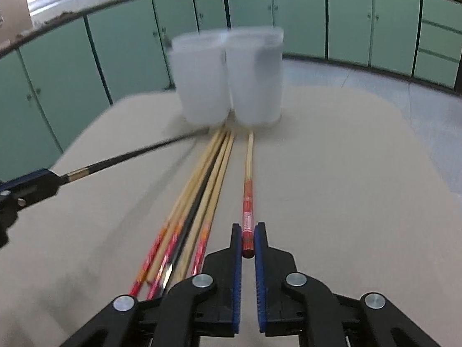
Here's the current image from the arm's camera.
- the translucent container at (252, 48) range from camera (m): 0.27
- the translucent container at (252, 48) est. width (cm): 7
